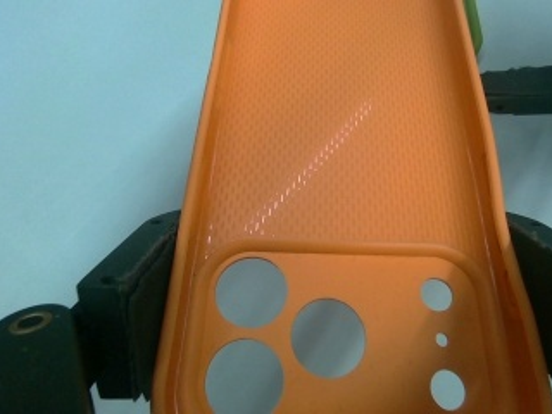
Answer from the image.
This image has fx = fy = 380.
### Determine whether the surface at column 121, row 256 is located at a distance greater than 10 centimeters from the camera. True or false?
false

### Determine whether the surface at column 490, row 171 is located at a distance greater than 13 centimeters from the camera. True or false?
false

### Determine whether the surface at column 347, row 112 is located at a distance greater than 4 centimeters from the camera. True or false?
true

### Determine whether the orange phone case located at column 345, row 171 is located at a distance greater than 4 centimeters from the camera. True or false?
true

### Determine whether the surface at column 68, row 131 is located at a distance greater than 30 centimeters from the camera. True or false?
false

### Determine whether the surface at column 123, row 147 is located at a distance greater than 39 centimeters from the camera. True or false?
false

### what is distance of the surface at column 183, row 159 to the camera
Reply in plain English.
Looking through the camera, the surface at column 183, row 159 is about 21.0 centimeters away.

